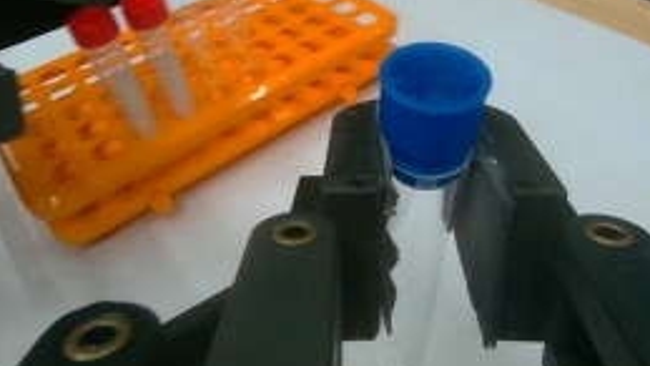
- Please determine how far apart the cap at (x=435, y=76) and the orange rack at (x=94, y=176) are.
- about 0.249m
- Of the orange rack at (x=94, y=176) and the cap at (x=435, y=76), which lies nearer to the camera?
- the cap
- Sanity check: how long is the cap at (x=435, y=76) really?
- about 0.020m
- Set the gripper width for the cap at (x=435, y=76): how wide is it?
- about 0.012m
